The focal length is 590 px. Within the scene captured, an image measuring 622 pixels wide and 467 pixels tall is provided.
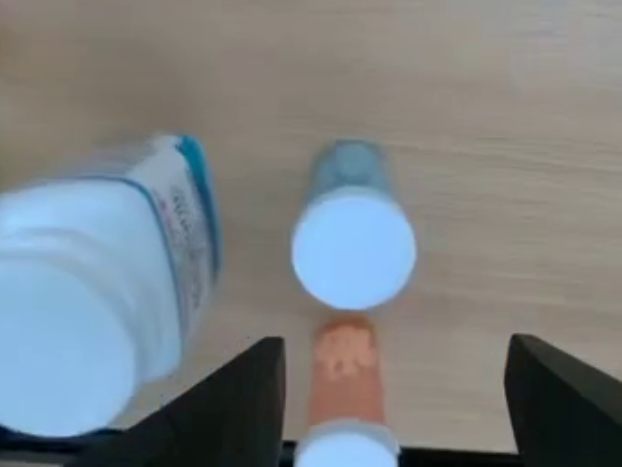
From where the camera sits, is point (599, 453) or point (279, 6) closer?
point (599, 453)

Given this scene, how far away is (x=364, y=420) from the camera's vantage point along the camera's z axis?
0.500ft

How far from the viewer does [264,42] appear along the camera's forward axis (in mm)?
170

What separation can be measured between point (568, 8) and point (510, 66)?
2.1 cm

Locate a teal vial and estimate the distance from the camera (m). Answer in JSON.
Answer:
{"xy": [351, 250], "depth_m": 0.127}

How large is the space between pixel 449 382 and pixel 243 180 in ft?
0.333

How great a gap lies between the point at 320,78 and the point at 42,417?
0.370ft

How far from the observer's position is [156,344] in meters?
0.126

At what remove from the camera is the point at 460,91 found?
0.563ft

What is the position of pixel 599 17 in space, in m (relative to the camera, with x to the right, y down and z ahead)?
(0.081, -0.060, 0.163)

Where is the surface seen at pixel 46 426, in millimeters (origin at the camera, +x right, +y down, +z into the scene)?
(-53, 39, 119)

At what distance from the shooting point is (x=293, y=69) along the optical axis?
0.564 feet

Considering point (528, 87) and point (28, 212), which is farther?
point (528, 87)

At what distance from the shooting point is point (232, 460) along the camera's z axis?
0.234 feet

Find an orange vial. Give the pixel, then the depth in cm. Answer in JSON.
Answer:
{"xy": [344, 368], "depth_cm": 18.5}

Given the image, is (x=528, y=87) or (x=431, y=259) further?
(x=431, y=259)

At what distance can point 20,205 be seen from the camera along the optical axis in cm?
12.8

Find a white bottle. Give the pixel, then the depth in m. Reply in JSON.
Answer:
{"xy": [76, 312], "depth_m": 0.112}

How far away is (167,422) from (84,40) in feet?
0.443

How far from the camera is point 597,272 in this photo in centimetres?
18.9
